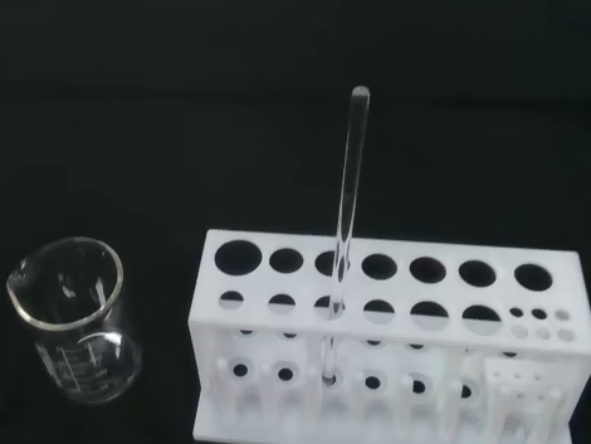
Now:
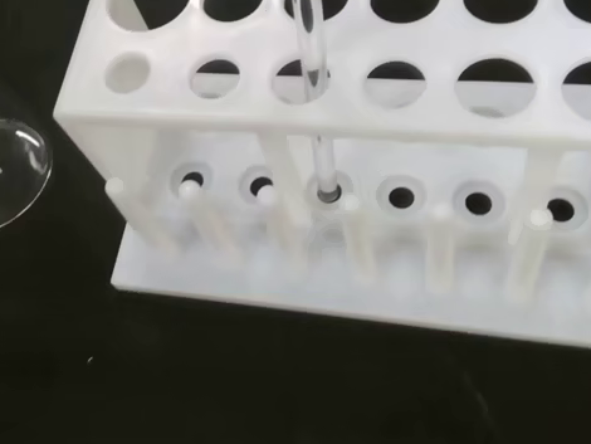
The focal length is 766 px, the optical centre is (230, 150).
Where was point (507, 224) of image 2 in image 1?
[435, 398]
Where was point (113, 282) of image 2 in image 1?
[194, 434]
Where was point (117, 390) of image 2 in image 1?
out of view
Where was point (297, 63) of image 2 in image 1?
[326, 298]
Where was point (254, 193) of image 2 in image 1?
[281, 378]
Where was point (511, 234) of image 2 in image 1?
[438, 404]
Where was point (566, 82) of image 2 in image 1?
[464, 316]
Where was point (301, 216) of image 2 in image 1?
[317, 391]
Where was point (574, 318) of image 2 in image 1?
out of view
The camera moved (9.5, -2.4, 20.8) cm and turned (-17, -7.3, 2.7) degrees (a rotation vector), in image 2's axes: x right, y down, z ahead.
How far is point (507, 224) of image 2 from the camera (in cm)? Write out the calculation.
Match in image 1: (435, 398)
Lens distortion: small
Without the rotation = (435, 398) rotated by (17, 7.3, -2.7) degrees = (538, 156)
Parallax in y = 156 − 224 = -68 px
Pixels from centre = 156 − 150 = 6 px
Depth = (focal length × move down − pixels from centre × move ahead) / parallax = (766 × (-2.4) − 6 × 20.8) / (-68) = (-1838.4 − 124.8) / (-68) = -1963.2 / (-68) = 28.9 cm
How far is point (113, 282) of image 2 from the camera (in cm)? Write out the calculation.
Match in image 1: (194, 434)
Lens distortion: small
Without the rotation = (194, 434) rotated by (17, 7.3, -2.7) degrees = (299, 194)
Parallax in x = 299 − 113 = 186 px
Pixels from centre = 299 − 230 = 69 px
Depth = (focal length × move right − pixels from centre × move ahead) / parallax = (766 × 9.5 − 69 × 20.8) / 186 = (7277 − 1435.2) / 186 = 5841.8 / 186 = 31.4 cm
